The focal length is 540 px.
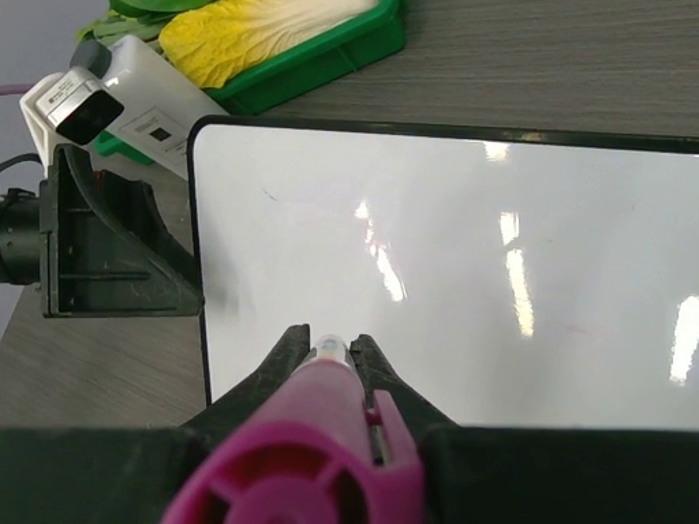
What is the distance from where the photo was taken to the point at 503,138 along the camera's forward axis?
22.0cm

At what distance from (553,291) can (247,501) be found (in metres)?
0.204

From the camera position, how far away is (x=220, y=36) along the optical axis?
48.5cm

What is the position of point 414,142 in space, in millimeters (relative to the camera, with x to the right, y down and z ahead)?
(29, -53, 242)

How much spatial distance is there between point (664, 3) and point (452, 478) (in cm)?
47.7

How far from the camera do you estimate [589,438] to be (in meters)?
0.035

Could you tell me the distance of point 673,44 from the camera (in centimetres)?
38.8

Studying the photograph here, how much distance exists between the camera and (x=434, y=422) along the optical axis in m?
0.084

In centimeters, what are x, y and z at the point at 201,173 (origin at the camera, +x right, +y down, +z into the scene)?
(-9.2, -5.4, 33.1)

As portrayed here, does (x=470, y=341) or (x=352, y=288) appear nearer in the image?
(x=470, y=341)

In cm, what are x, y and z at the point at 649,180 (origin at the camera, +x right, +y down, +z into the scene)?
(10.8, -2.9, 19.5)

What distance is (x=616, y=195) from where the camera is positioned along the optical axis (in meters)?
0.202

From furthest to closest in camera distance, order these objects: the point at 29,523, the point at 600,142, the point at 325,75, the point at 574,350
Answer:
1. the point at 325,75
2. the point at 574,350
3. the point at 600,142
4. the point at 29,523

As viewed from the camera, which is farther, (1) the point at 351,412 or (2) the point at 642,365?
(2) the point at 642,365

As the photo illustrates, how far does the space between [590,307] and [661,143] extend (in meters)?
0.067

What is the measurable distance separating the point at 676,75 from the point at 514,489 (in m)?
0.436

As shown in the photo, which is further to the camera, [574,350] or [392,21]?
[392,21]

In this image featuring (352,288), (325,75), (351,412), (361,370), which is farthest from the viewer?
(325,75)

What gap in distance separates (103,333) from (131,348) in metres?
0.053

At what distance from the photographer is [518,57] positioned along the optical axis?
1.457 feet

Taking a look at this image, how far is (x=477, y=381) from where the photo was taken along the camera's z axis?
25.2 cm

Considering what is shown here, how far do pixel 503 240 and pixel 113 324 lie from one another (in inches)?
18.78

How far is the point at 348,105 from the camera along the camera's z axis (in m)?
0.513
